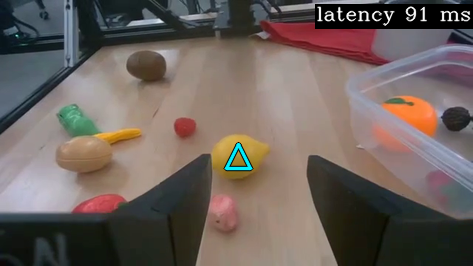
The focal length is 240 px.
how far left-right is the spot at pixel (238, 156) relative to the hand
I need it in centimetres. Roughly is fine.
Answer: 1 to the left
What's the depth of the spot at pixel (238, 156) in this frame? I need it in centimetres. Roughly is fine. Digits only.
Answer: 22
